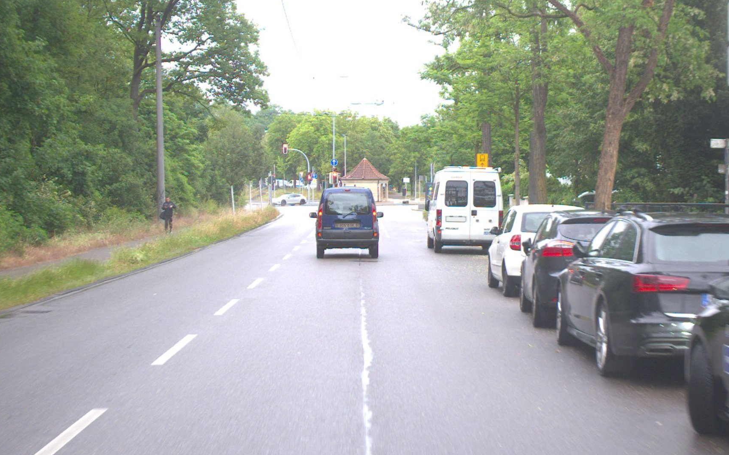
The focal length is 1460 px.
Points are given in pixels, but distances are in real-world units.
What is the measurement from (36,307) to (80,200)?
126 feet

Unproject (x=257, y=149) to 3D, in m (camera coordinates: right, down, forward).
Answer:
(-5.02, -3.61, 68.27)

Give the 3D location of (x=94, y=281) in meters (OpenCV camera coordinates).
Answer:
(-5.20, 1.04, 28.21)

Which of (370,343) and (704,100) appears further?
(704,100)

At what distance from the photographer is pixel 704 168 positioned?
38.7 metres

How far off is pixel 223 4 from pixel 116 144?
14.4m

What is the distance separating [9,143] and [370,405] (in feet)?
144

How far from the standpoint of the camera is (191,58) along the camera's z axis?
7771cm

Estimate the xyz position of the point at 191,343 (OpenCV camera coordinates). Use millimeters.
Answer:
(-1829, 1220, 15508)

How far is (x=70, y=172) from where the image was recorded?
62.2m

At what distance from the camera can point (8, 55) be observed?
1711 inches

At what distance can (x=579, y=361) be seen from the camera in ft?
46.0

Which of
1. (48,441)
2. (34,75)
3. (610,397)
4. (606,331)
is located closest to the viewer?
(48,441)

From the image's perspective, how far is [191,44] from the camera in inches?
3088

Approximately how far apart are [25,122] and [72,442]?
3758 centimetres

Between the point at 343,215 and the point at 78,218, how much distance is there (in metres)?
20.2

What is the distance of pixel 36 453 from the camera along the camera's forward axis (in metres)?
8.80

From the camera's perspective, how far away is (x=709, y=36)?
32.4 metres

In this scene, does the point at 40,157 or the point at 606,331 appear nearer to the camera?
the point at 606,331

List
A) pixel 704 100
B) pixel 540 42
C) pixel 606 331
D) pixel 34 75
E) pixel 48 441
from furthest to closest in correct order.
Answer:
1. pixel 34 75
2. pixel 540 42
3. pixel 704 100
4. pixel 606 331
5. pixel 48 441

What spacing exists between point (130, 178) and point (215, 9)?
9.98 m

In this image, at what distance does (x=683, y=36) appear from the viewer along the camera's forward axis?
32370mm

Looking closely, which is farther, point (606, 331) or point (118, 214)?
point (118, 214)
